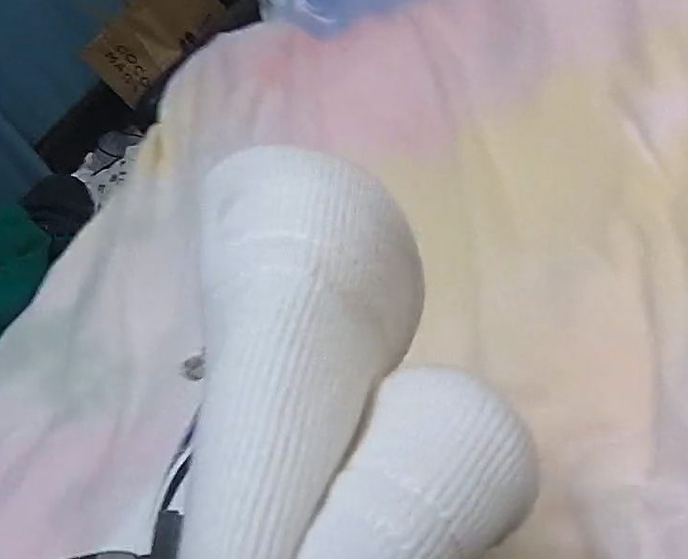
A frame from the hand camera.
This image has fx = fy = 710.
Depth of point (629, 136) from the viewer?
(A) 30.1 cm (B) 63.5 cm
A
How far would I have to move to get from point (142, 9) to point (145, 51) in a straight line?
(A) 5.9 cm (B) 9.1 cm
B
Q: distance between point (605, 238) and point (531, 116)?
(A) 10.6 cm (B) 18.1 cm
A
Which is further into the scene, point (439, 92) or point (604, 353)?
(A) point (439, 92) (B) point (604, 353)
A
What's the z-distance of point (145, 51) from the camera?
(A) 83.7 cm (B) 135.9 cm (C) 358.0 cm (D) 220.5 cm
B
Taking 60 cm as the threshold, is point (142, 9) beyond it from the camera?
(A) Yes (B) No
A
